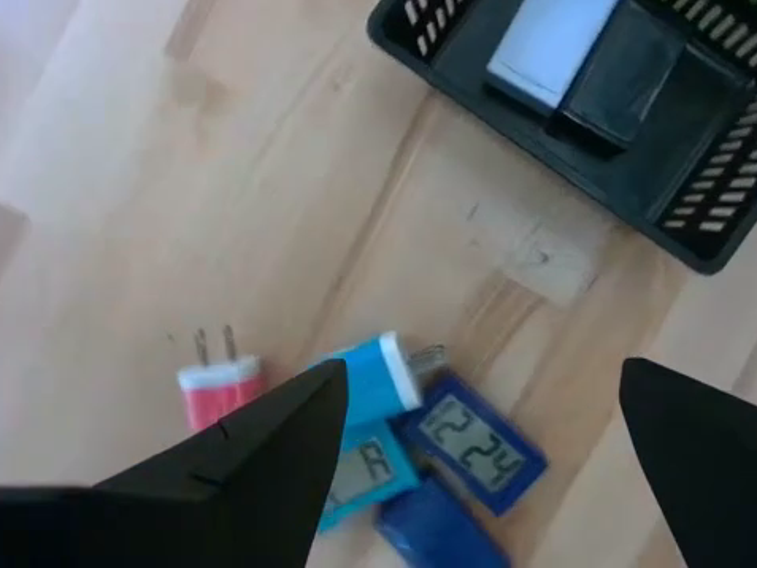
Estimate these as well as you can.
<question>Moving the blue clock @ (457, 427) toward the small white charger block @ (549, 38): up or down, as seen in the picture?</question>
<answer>up</answer>
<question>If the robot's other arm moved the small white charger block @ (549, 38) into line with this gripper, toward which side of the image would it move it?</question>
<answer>left</answer>
